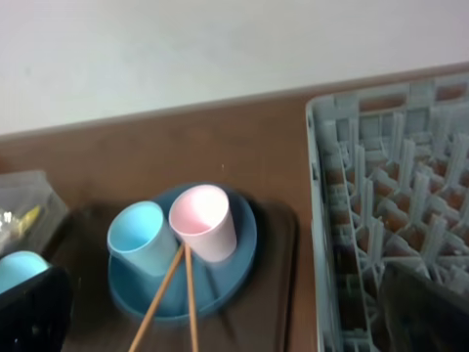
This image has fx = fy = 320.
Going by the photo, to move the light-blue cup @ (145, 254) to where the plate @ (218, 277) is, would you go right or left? right
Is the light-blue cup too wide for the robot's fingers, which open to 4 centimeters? yes
